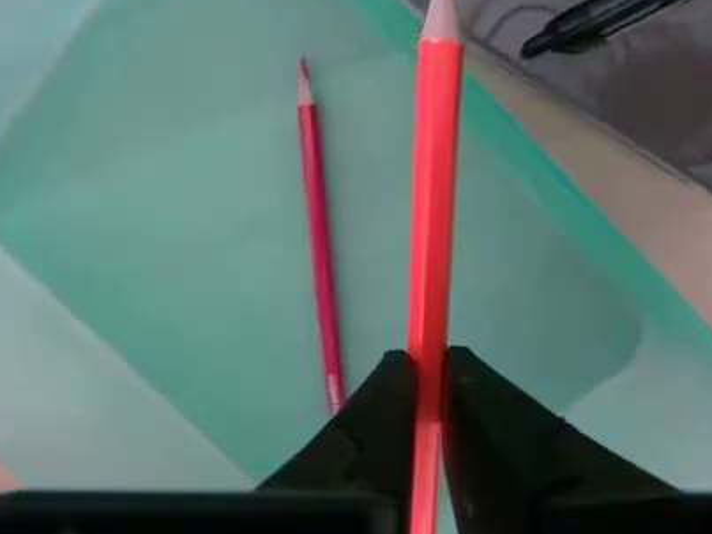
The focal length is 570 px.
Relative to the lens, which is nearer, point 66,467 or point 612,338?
point 612,338

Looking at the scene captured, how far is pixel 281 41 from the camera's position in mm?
210

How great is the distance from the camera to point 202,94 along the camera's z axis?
0.218 m

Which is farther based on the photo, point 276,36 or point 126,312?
point 126,312

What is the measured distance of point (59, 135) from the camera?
229 mm

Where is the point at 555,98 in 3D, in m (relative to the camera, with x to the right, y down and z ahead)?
(0.070, -0.060, 0.202)

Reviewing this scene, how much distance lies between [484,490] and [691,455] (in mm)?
200

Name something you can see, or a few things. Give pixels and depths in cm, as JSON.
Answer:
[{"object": "darker red pencil", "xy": [317, 234], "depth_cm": 22.2}, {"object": "orange-red pencil", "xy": [431, 200], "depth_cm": 9.5}]

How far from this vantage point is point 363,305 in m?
0.228

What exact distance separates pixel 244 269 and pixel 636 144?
6.07 inches

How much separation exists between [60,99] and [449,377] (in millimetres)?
205

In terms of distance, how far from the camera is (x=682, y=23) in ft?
0.626

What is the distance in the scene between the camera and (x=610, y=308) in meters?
0.216

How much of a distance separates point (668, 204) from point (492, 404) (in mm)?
162

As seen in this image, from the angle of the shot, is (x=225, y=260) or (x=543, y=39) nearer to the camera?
(x=543, y=39)

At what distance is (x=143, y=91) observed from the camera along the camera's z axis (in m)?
0.220

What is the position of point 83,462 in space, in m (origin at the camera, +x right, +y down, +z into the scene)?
(-0.126, 0.091, 0.263)

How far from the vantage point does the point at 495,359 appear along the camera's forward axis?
227 millimetres
